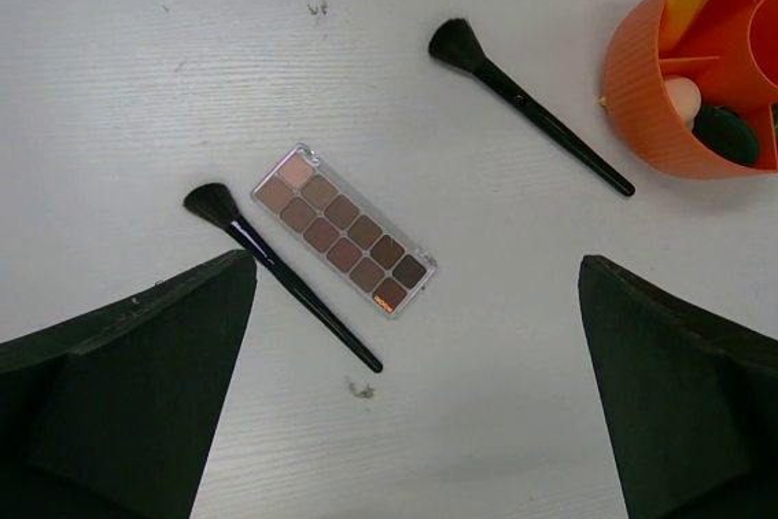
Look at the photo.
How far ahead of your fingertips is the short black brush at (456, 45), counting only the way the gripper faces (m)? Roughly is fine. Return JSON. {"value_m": 0.25}
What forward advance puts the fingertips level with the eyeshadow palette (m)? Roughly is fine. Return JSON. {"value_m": 0.14}
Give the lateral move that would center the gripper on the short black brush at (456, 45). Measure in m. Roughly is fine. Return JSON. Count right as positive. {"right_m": 0.02}
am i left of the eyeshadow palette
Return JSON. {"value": false}
